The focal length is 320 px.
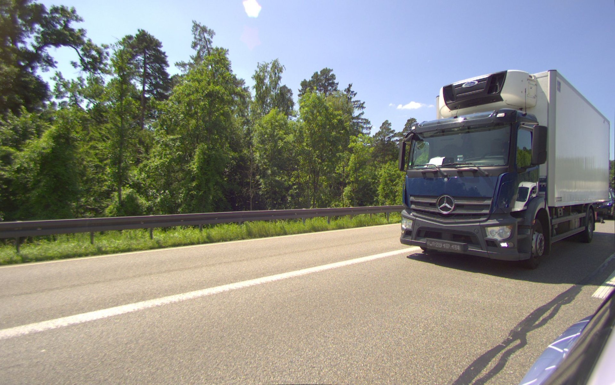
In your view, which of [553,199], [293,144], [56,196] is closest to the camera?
[553,199]

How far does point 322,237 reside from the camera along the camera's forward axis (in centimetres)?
988

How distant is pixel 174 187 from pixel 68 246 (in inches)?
725

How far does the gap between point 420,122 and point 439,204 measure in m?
1.80

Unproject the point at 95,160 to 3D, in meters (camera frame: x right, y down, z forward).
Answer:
(-21.90, -2.89, 33.45)

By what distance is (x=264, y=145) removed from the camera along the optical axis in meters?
25.9

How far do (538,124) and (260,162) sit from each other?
824 inches

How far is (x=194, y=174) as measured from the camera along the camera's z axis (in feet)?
63.5

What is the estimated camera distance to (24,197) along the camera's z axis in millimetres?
16435

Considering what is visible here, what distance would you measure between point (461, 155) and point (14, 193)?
899 inches

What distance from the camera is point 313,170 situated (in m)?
28.1

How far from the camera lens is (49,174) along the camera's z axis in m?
16.3

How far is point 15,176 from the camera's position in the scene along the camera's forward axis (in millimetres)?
15251

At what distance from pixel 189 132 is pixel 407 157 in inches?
765

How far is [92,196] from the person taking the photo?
3236cm

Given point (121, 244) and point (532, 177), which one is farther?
point (121, 244)

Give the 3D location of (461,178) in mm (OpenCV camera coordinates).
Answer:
(3032, -181, 6089)

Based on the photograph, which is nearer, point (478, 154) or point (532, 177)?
point (532, 177)

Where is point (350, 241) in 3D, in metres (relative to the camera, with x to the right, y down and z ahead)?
(1.36, 1.45, 9.07)

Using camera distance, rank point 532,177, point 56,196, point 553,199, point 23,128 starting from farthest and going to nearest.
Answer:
point 23,128, point 56,196, point 553,199, point 532,177

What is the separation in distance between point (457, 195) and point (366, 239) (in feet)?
12.2

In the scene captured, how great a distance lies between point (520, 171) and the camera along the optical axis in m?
5.65

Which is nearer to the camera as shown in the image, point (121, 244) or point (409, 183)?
point (409, 183)
